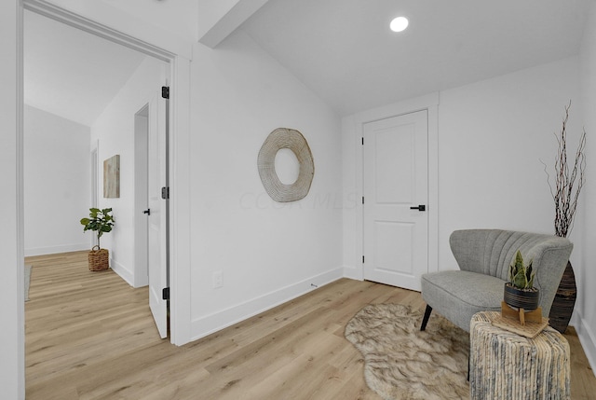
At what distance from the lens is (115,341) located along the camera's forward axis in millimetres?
1885

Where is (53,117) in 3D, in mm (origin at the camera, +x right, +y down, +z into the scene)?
(-4654, -1578, 5164)

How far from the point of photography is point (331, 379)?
4.79 feet

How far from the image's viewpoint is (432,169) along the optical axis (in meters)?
2.73

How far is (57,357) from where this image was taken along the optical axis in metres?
1.69

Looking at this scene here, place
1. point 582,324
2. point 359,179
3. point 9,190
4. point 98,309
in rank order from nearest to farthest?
point 9,190 < point 582,324 < point 98,309 < point 359,179

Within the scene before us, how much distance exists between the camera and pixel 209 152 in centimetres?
201

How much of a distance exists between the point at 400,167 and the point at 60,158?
6.19 meters

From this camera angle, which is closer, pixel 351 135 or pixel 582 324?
pixel 582 324

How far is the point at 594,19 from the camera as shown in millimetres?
1634

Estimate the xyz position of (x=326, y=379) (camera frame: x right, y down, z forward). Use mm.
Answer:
(154, 969, 1471)

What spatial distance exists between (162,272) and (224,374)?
32.2 inches

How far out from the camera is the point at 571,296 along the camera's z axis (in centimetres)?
185

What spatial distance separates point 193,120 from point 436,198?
2326 mm

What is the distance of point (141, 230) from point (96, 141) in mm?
2929

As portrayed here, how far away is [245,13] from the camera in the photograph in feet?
5.52

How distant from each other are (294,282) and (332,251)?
74cm

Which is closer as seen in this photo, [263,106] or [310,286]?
[263,106]

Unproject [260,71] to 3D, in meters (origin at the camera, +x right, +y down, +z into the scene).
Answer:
(-0.34, -1.15, 2.43)

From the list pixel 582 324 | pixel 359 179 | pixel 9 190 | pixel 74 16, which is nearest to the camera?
pixel 9 190

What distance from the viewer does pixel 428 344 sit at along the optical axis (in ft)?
5.79

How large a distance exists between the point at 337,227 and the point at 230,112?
1876 mm
